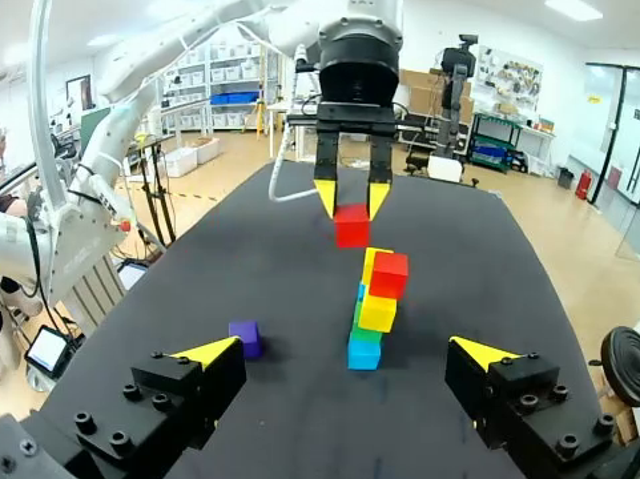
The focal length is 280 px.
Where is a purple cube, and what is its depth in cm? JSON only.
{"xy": [238, 329], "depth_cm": 27.1}
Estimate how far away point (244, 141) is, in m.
3.661
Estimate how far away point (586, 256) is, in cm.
194.6
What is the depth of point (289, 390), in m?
0.250
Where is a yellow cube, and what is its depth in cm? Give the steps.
Location: (378, 313)
Opposite edges: (362, 307), (394, 315)
Apparent span = √((394 − 362)² + (315 − 307)²) = 33 px
Actual span ≈ 3.0 cm
Distance = focal length × actual span / apparent span = 280 × 3.0 / 33 = 25.5 cm
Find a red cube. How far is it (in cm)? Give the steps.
Location: (351, 218)
Opposite edges: (351, 205), (351, 246)
Apparent span = 246 − 205 = 41 px
Actual span ≈ 3.9 cm
Distance = focal length × actual span / apparent span = 280 × 3.9 / 41 = 26.6 cm
